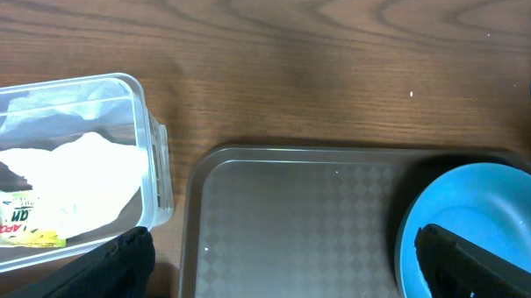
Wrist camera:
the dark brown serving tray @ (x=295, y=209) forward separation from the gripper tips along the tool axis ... 7 inches
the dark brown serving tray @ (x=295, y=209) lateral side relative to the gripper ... right
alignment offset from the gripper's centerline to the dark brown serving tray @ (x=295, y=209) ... right: 1 inch, down: 5 inches
